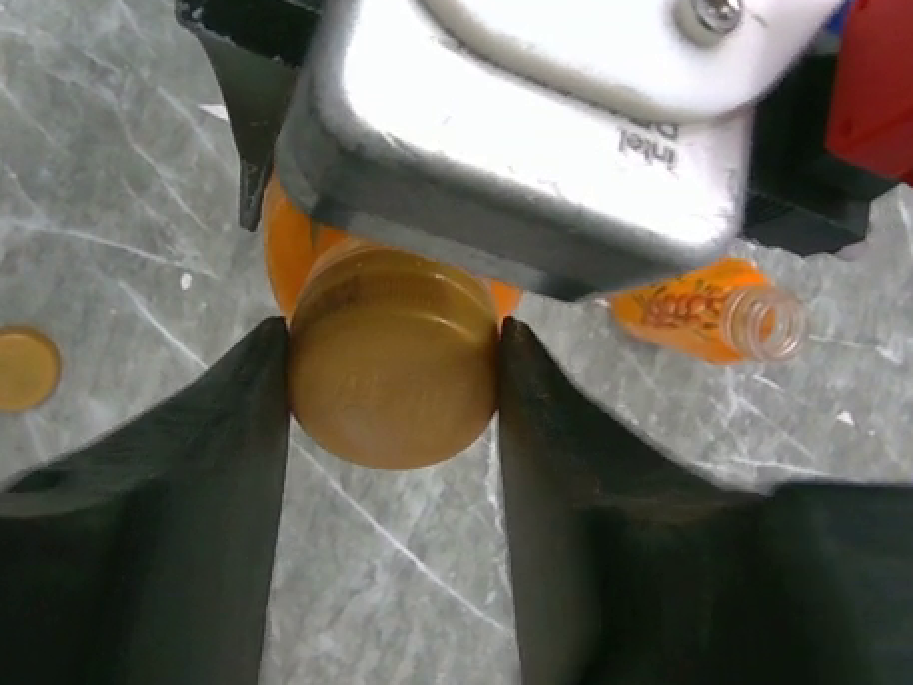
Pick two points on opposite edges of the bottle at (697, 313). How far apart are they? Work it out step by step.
Real span ≈ 10.9 cm
Opposite edges: (617, 319), (802, 306)
Apparent span = √((802 − 617)² + (319 − 306)²) = 185 px
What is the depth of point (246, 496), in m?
0.098
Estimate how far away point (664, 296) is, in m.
0.436
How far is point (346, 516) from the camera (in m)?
0.452
